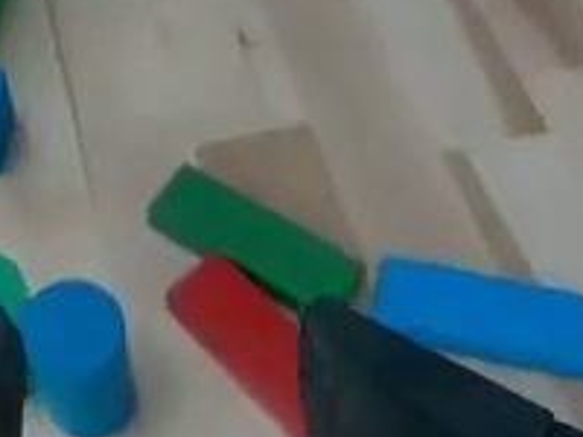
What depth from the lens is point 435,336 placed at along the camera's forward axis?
0.328 m

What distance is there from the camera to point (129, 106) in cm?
37.3

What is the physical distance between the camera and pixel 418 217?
36.4 centimetres

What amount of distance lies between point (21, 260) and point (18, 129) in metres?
0.059

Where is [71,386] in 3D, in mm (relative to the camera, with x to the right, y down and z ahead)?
(-62, 47, 260)

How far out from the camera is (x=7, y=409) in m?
0.084

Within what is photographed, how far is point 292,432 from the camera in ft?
1.021

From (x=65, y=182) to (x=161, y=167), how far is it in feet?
0.122

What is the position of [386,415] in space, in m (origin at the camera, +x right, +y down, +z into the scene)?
(0.008, 0.017, 0.086)

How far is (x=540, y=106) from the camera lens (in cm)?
39.6

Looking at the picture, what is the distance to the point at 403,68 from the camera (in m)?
0.399

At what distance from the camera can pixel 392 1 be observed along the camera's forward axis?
417 millimetres

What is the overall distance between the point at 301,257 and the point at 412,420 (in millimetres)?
252

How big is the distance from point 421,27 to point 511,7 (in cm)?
4.0

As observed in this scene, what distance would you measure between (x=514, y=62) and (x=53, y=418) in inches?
9.24

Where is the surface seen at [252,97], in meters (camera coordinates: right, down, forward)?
(-0.017, -0.048, 0.383)

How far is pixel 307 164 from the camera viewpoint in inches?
14.55

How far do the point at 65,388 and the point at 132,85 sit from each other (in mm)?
155
